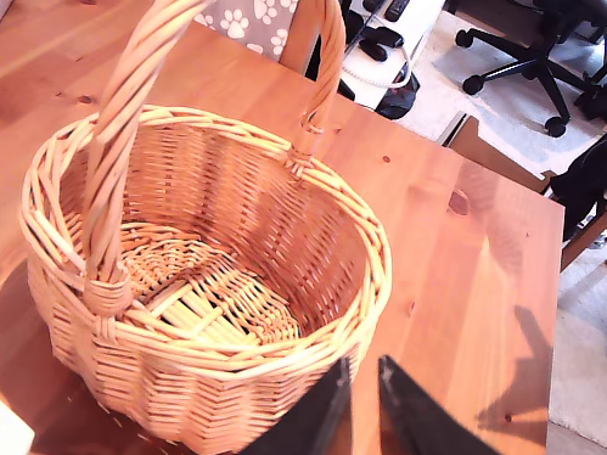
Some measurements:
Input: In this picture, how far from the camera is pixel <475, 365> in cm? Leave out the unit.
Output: 44.3
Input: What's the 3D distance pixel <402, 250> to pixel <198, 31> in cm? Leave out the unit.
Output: 36.0
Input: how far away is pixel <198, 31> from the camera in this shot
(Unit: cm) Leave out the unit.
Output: 66.4
